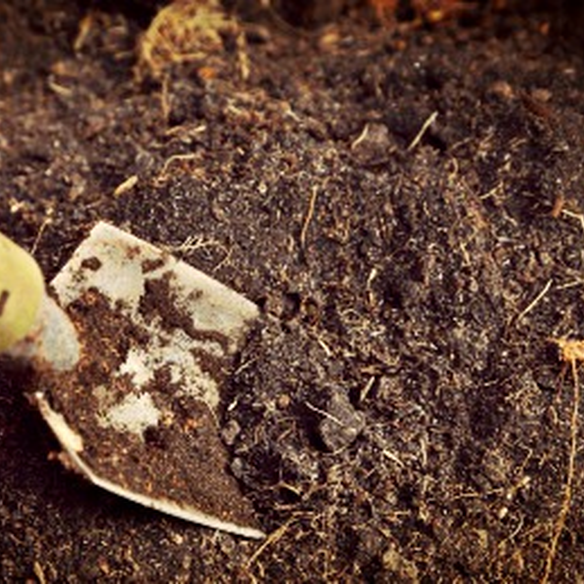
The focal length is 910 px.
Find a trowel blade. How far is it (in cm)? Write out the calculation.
Pixel: (149, 379)
Opposite edges: (111, 226), (181, 517)
Size in pixels = √((181 - 111)² + (517 - 226)²) = 299 px
True size ≈ 10.7 cm
Depth = focal length × true size / size in pixels = 910 × 10.7 / 299 = 32.6 cm
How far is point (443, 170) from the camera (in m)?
0.358
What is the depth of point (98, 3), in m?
0.447
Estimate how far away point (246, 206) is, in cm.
34.7
